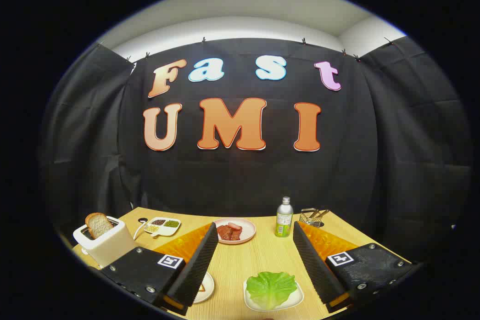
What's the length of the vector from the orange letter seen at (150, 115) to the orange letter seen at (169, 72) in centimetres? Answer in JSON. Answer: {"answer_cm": 38.4}
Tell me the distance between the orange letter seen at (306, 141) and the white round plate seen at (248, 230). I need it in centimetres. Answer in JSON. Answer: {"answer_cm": 59.7}
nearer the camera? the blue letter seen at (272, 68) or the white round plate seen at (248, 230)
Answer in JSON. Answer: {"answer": "white round plate"}
